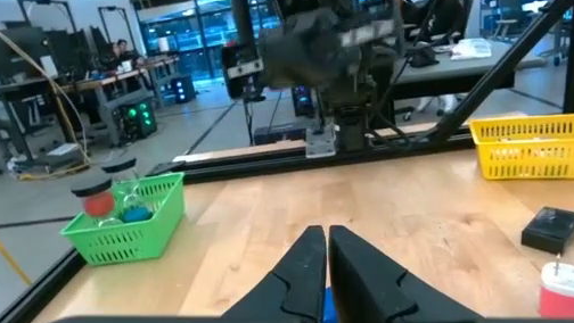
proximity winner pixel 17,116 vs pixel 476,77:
pixel 476,77
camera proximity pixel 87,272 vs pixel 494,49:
pixel 87,272
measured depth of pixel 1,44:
133.9 inches
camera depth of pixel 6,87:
134.6 inches
